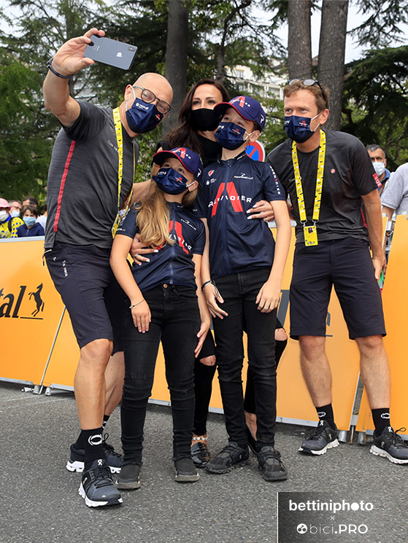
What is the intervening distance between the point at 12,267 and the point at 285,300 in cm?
337

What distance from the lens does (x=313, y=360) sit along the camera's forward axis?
12.8ft

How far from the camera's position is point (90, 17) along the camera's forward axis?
660 inches

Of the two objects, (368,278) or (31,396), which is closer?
(368,278)

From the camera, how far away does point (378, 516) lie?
266 centimetres

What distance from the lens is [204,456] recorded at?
3.46 metres

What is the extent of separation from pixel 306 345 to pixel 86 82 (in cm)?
1572

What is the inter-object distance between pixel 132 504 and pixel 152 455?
32.1 inches

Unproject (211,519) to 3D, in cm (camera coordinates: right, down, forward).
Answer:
(3, 116, 263)

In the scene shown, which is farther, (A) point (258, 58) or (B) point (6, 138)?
(B) point (6, 138)

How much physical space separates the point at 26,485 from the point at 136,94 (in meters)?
2.29

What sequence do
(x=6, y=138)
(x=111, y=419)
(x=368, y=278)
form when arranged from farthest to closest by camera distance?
1. (x=6, y=138)
2. (x=111, y=419)
3. (x=368, y=278)

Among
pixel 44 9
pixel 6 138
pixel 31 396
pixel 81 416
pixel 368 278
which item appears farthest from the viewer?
pixel 44 9

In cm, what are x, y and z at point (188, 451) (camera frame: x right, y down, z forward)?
(-9, 102, 320)

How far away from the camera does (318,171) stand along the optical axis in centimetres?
380

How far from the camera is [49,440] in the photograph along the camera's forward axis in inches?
155

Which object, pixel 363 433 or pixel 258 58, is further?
pixel 258 58

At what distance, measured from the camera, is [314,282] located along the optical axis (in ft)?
12.7

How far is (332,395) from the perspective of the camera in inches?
161

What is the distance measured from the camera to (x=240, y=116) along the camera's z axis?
3.39 meters

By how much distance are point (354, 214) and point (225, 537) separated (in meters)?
2.32

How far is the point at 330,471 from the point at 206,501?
0.87 m

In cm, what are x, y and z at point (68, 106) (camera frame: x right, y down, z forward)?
(-69, -85, 290)
